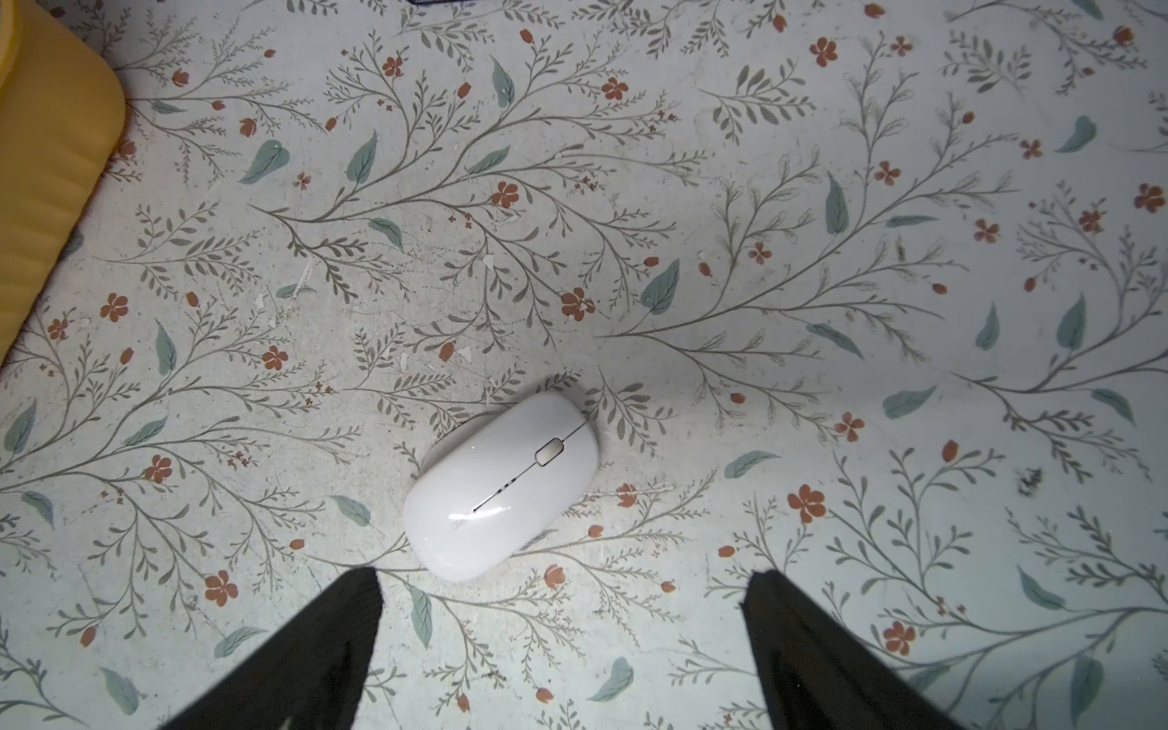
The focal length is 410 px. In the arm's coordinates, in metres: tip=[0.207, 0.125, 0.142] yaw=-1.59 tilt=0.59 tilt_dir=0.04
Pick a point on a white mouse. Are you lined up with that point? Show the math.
White mouse: pixel (508, 480)
Going straight down, the gripper lands at: (579, 493)
Error right in the image ≈ -0.035 m
Error up in the image ≈ 0.008 m
Image right, in the arm's axes = (cos(yaw), sin(yaw)) = (cos(-1.59), sin(-1.59)) = (-0.019, -1.000)
Image up, in the arm's axes = (-sin(yaw), cos(yaw)) = (1.000, -0.019)
Move = error right × image right + error up × image up = -0.035 × (-0.019, -1.000) + 0.008 × (1.000, -0.019) = (0.009, 0.035) m
Goal = tip + move = (0.207, 0.125) + (0.009, 0.035) = (0.216, 0.160) m
Distance to move = √(0.009² + 0.035²) = 0.036 m
Lined up (within 0.02 m)? 0.036 ≥ 0.02, so no
